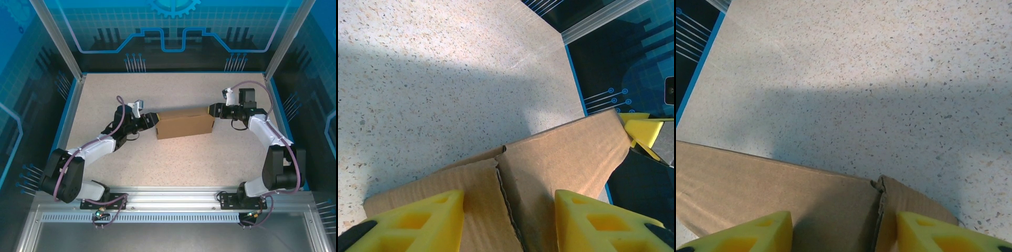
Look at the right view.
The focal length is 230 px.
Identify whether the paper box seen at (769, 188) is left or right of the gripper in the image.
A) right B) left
B
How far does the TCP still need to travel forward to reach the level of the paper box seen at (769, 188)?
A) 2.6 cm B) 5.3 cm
A
